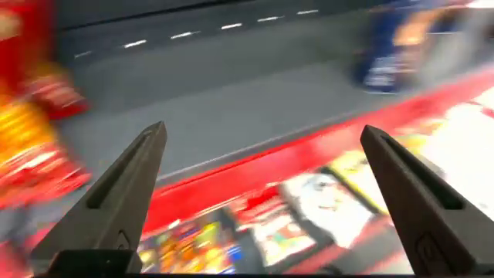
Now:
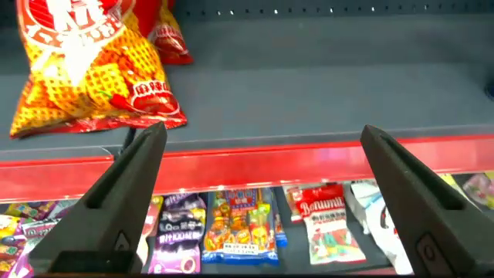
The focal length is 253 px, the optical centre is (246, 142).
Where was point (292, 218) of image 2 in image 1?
[240, 229]
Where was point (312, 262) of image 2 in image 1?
[266, 265]
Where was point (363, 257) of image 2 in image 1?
[313, 242]
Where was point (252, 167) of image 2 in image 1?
[170, 203]
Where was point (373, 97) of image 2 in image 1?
[268, 105]
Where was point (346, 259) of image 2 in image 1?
[296, 250]
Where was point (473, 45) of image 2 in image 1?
[338, 41]
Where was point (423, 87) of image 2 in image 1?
[307, 86]
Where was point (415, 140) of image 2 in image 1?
[308, 135]
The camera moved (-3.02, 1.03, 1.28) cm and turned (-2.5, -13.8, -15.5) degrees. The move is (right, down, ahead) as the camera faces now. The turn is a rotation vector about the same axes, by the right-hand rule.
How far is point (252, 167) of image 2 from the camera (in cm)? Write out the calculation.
Same point in image 1: (170, 203)
Lens distortion: small
Without the rotation = (170, 203) rotated by (2.5, 13.8, 15.5) degrees = (222, 176)
Disparity in x = 222 − 252 = -30 px
Pixels from centre = 222 − 246 = -24 px
Depth = (focal length × move right − pixels from centre × move ahead) ÷ disparity = (253 × (-3.02) − (-24) × 1.28) ÷ (-30) = (-764.06 − (-30.72)) ÷ (-30) = -733.34 ÷ (-30) = 24.4 cm
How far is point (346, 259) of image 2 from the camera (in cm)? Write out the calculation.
Same point in image 1: (296, 250)
Lens distortion: small
Without the rotation = (296, 250) rotated by (2.5, 13.8, 15.5) degrees = (329, 262)
Disparity in x = 329 − 346 = -17 px
Pixels from centre = 329 − 246 = 83 px
Depth = (focal length × move right − pixels from centre × move ahead) ÷ disparity = (253 × (-3.02) − 83 × 1.28) ÷ (-17) = (-764.06 − 106.24) ÷ (-17) = -870.3 ÷ (-17) = 51.2 cm
